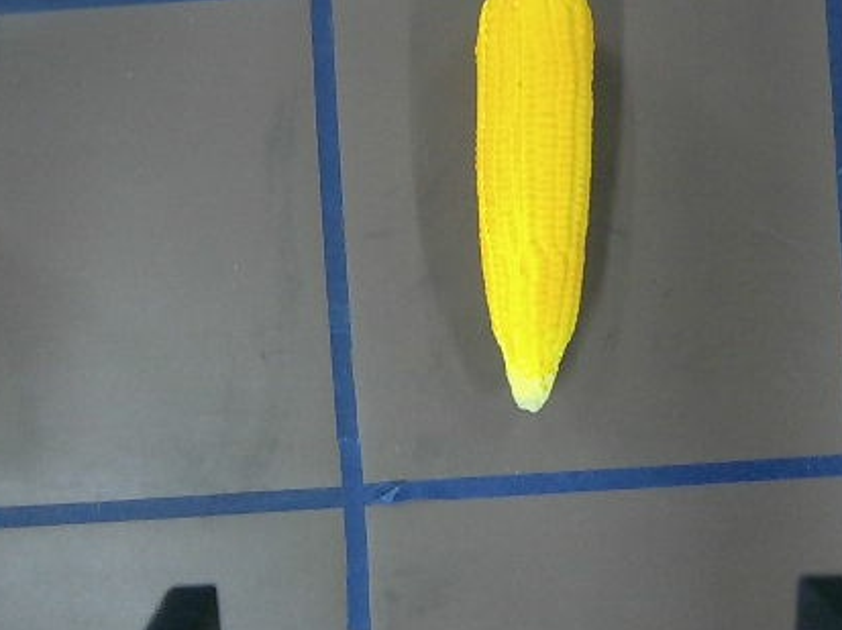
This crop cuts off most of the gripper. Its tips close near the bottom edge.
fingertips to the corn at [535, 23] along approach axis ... 23.8 cm
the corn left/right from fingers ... 2.8 cm to the right
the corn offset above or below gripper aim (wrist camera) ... 13.1 cm up
